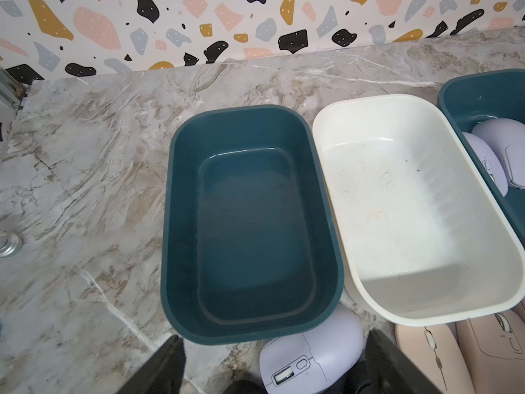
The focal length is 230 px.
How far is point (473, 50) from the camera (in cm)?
42.3
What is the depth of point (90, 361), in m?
0.24
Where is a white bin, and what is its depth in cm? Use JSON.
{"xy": [438, 263], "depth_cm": 27.0}
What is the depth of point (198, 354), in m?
0.24
